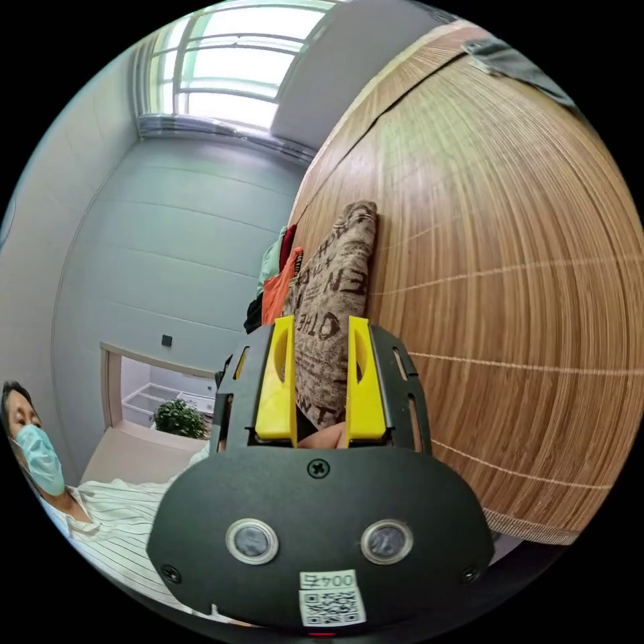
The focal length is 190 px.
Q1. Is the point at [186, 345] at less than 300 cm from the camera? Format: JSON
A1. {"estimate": true}

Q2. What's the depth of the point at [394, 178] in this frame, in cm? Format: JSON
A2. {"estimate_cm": 25.9}

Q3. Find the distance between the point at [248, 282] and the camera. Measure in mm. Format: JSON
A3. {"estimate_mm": 1733}

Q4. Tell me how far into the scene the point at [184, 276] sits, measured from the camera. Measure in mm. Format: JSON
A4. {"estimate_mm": 1461}

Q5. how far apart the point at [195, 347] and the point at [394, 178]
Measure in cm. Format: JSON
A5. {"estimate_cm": 192.6}

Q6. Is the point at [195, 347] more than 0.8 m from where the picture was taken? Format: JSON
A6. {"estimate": true}

